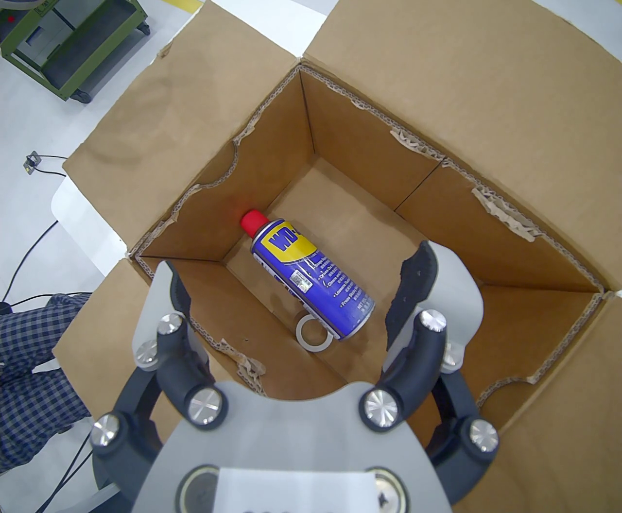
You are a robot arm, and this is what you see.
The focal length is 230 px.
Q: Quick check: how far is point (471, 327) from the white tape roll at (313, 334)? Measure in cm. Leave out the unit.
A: 26.2
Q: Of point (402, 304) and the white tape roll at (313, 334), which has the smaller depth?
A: point (402, 304)
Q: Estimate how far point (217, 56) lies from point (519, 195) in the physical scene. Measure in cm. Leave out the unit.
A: 27.7
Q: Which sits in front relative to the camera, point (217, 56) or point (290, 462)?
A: point (290, 462)
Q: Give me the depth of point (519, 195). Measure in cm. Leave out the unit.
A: 15.4
